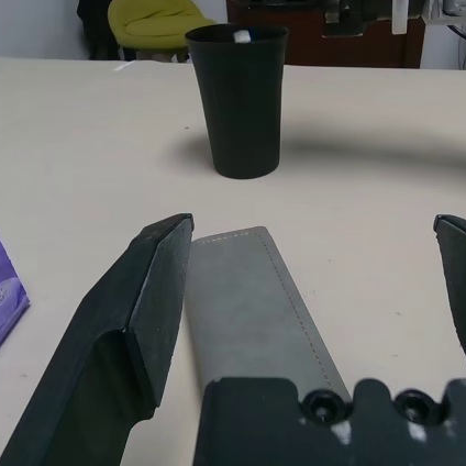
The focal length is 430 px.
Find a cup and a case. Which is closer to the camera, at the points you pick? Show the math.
Cup: at (240, 99), depth ≈ 33.3 cm
Case: at (256, 312), depth ≈ 21.1 cm
Compare the depths: 21.1 < 33.3
Closer to the camera: case
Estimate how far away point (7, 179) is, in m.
0.391
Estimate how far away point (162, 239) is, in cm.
10.3
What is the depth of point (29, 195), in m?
0.367
